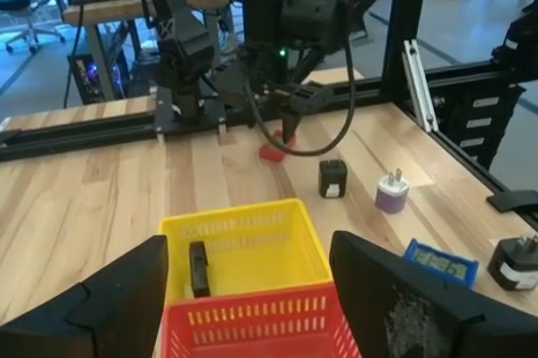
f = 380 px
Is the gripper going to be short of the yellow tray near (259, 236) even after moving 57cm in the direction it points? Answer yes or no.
No
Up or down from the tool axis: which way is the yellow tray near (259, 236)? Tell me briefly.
Go down.
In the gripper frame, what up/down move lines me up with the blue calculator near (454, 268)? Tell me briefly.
Go 14.7cm down.
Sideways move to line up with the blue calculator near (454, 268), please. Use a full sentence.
Relative to the jaws, the side-to-side position of the blue calculator near (454, 268) is 21.7cm right.
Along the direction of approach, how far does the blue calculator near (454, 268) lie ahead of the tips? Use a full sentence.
The fingertips would come level with the blue calculator near (454, 268) after a forward move of 21.4cm.
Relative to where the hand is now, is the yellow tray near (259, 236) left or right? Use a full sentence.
To center on the yellow tray near (259, 236), the arm must translate right.
